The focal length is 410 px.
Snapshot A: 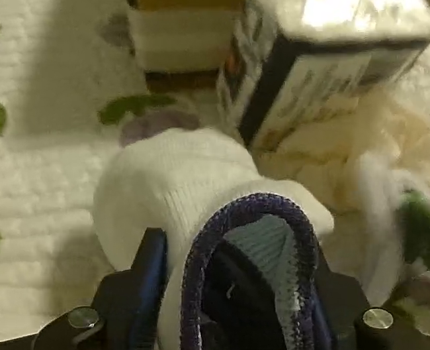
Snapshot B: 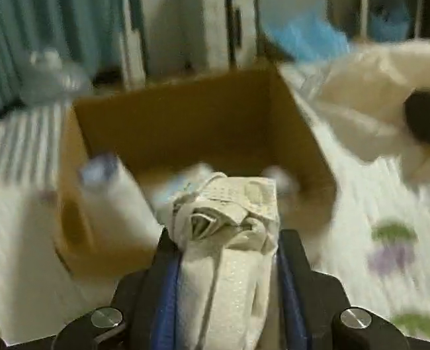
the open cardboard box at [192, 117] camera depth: 43cm.
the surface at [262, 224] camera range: 10cm.
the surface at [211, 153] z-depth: 47cm.
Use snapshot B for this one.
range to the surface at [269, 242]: 10cm.
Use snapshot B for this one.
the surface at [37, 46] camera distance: 202cm.
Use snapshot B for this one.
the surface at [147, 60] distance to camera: 222cm.
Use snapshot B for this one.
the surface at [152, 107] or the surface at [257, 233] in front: The surface at [257, 233].
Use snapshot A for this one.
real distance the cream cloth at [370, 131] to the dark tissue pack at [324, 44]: 5cm.
